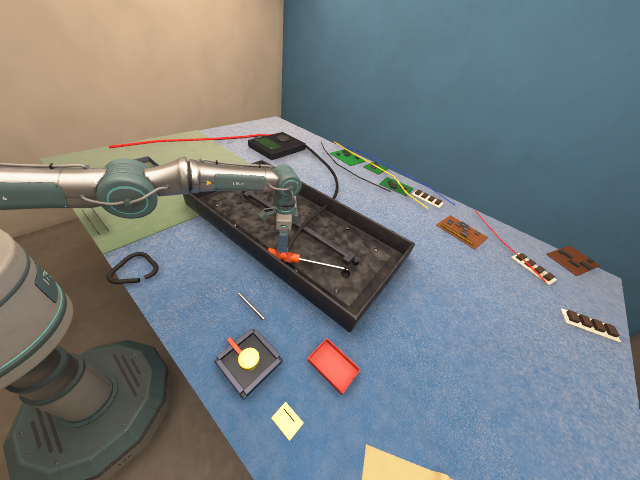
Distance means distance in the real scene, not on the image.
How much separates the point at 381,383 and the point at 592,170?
183.5 cm

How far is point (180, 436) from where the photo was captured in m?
1.11

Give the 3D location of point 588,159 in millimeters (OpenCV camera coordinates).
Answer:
(1590, -477, 1465)

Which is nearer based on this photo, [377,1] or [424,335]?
[424,335]

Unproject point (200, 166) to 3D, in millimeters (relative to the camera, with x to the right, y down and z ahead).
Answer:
(-283, -174, 586)

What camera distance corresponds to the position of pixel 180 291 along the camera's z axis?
83.5cm

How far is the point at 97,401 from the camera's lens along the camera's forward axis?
955 millimetres

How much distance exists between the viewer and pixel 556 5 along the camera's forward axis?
1.30 metres

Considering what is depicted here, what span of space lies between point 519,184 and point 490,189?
17.3 centimetres

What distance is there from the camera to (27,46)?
1397 mm

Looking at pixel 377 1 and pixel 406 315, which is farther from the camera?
pixel 377 1

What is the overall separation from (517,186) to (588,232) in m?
0.50

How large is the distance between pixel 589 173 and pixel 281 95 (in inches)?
108.45

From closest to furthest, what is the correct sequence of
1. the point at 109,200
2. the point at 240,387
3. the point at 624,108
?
the point at 109,200 < the point at 240,387 < the point at 624,108

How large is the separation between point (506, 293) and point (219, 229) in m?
1.23

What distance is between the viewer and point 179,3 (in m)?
1.77

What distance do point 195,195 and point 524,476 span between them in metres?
1.46

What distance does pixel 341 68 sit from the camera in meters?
2.22

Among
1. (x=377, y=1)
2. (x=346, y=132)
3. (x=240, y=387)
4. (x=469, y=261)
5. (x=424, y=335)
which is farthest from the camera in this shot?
(x=346, y=132)

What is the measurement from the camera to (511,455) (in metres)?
0.62

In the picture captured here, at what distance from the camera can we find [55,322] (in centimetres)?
65.3

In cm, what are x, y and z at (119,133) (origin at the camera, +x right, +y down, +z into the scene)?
(-154.9, -82.3, 191.1)
